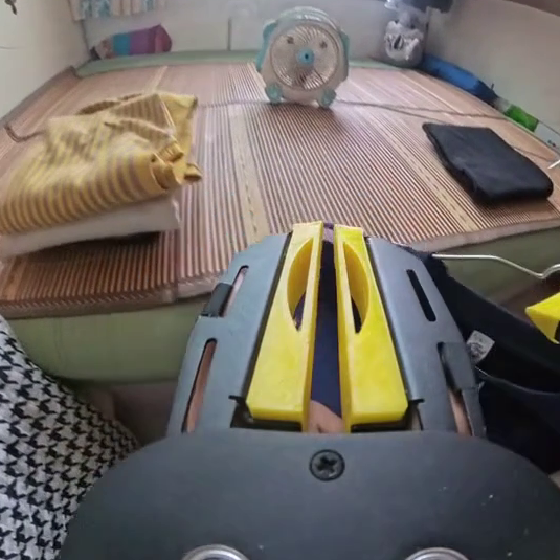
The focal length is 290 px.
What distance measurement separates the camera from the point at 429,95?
3.293ft

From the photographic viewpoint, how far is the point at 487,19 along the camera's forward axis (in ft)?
3.015

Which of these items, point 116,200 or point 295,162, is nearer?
point 116,200

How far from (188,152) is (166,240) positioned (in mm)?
140

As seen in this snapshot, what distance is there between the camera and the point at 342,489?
0.047m

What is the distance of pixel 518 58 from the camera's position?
0.871 m

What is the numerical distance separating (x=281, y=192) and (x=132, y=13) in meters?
1.443

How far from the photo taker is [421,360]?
0.070 meters

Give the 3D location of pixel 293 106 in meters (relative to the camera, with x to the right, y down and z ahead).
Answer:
(0.027, -0.521, 0.789)

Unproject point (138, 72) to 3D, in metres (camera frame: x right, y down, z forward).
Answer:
(-0.671, -0.874, 1.029)

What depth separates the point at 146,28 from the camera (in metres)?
1.135

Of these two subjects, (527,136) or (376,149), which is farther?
(527,136)

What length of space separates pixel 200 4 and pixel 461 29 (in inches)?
60.56

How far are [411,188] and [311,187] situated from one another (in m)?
0.215

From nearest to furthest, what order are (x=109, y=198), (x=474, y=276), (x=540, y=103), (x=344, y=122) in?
(x=109, y=198) < (x=474, y=276) < (x=344, y=122) < (x=540, y=103)

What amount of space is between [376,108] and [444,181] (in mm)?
433

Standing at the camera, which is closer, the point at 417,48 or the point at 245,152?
the point at 245,152

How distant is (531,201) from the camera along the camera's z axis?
0.538m

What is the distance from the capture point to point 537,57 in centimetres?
77.1

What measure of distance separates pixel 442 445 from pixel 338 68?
0.946m

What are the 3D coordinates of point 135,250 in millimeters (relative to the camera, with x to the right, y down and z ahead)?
(-225, -40, 432)

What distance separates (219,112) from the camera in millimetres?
723

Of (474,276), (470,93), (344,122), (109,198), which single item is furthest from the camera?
(470,93)
